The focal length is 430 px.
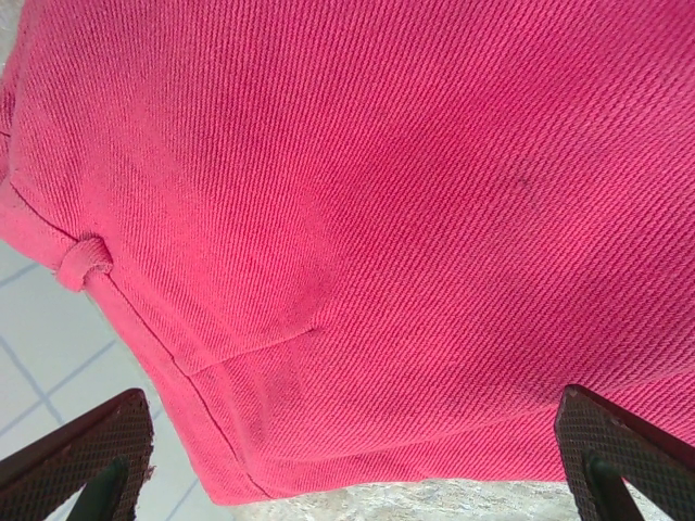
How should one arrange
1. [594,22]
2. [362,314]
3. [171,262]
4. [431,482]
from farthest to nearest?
[431,482]
[171,262]
[362,314]
[594,22]

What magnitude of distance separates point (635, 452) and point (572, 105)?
0.215 feet

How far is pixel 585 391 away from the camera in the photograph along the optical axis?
0.284 feet

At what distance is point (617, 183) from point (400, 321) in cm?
5.9

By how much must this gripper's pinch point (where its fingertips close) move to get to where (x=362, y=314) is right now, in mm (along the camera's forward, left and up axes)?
(21, -3, 19)

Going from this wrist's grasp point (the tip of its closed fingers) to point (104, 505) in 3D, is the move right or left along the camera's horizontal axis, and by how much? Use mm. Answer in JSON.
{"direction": "left", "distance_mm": 48}

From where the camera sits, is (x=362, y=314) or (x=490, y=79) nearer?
(x=490, y=79)

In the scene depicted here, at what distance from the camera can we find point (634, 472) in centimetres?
6.9

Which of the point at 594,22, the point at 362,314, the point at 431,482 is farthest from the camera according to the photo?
the point at 431,482

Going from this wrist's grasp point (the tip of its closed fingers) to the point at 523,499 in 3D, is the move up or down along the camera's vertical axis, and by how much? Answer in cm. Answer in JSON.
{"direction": "down", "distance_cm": 6.2}

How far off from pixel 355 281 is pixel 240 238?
4.2cm

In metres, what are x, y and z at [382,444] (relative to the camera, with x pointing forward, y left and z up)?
(0.132, -0.011, -0.056)

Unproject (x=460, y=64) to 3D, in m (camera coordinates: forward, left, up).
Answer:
(0.091, -0.025, 0.043)

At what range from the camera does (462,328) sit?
0.358ft

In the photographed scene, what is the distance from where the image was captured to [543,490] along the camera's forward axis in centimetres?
16.2

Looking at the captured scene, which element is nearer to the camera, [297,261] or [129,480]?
[129,480]

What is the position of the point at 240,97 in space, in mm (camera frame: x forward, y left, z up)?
(109, 27, 43)

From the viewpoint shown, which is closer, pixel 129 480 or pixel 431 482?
pixel 129 480

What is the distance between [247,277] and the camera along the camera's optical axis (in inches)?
5.49

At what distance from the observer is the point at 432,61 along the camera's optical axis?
9.3 centimetres

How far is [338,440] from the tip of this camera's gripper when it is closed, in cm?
4.9

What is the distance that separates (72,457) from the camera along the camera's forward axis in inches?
2.75

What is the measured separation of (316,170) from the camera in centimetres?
11.5

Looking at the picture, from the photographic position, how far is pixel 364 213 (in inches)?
4.33

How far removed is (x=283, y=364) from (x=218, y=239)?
0.047 meters

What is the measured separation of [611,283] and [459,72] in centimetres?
5.8
